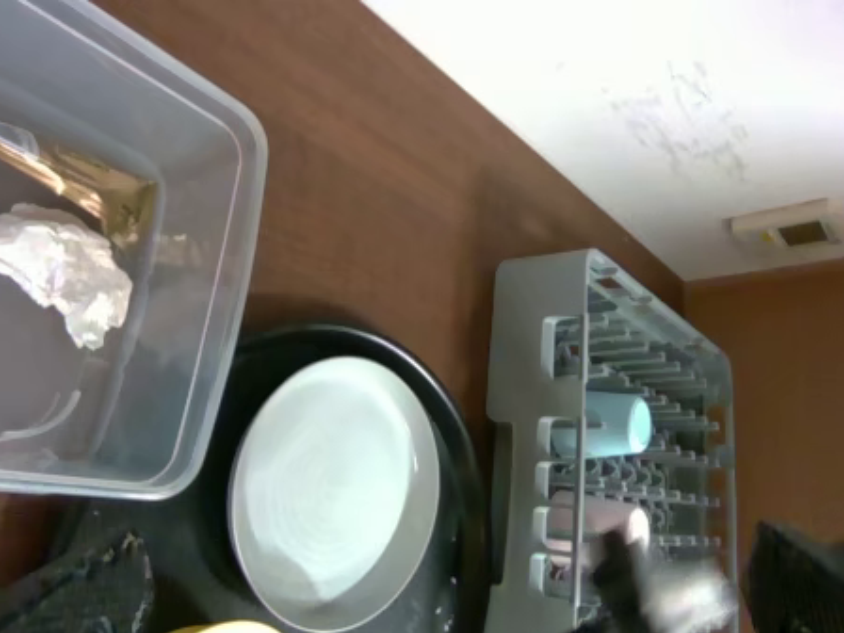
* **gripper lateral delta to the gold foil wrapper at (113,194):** Left by 6.9 in.
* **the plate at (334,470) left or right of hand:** Left.
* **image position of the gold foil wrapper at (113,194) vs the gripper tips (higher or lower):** Higher.
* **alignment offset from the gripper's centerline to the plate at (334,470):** Left by 3.4 in / down by 8.2 in.
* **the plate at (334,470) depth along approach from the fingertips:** 11.3 in.
